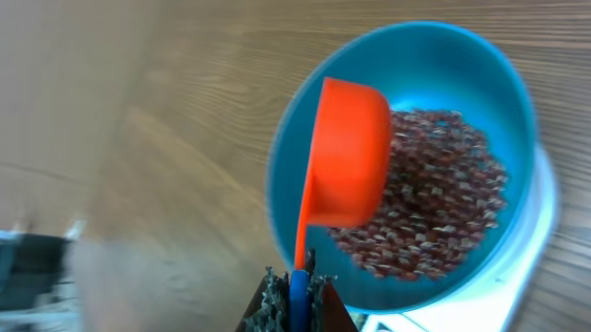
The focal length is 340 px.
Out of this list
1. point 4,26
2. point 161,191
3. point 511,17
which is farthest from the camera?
point 4,26

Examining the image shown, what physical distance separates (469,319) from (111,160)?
84.0 cm

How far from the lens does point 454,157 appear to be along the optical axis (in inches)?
8.51

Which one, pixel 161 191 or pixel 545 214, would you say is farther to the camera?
pixel 161 191

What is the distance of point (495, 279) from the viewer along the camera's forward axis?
0.660ft

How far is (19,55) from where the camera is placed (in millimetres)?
710

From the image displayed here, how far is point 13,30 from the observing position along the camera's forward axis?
69.1cm

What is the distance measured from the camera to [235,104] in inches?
20.16

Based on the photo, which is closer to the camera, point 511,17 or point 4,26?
point 511,17

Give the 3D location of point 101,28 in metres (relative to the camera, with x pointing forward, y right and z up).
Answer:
(0.781, -0.435, 0.309)

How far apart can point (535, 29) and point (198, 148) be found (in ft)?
1.50

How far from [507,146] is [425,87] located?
7.0 centimetres

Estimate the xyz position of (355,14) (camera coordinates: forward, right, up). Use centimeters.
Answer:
(38.6, 6.9, 17.3)

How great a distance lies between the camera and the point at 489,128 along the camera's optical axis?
0.682 ft

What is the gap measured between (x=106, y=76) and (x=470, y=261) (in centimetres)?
88.1

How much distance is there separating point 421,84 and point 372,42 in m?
0.05

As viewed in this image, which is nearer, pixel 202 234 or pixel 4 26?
pixel 202 234

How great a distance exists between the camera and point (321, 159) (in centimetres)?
12.1

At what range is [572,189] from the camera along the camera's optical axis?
8.11 inches

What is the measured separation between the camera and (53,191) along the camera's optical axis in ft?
2.76

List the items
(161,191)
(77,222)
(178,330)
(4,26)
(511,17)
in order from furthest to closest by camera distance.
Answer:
(77,222)
(4,26)
(161,191)
(178,330)
(511,17)

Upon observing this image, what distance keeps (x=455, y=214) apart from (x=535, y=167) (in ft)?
0.24

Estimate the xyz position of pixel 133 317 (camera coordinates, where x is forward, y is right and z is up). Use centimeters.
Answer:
(55.2, -26.0, -24.4)
